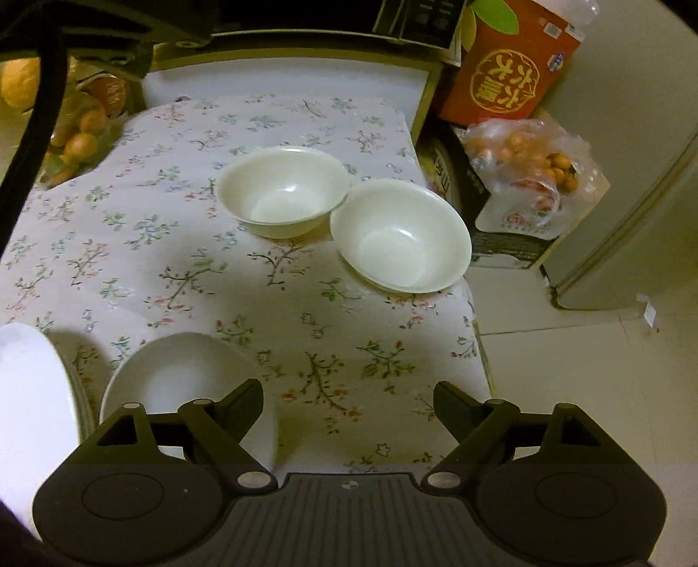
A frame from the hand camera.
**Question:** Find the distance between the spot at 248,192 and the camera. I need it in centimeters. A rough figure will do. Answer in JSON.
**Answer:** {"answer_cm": 29}

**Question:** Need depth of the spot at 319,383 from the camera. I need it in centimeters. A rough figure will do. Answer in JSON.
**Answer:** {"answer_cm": 23}

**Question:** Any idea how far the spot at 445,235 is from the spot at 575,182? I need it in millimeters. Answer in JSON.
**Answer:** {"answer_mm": 485}

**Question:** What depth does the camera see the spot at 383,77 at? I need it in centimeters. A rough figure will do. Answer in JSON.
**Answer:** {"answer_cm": 42}

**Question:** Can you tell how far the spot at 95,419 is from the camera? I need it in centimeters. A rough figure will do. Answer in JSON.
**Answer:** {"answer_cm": 18}

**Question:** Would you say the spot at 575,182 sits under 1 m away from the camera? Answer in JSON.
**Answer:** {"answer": true}

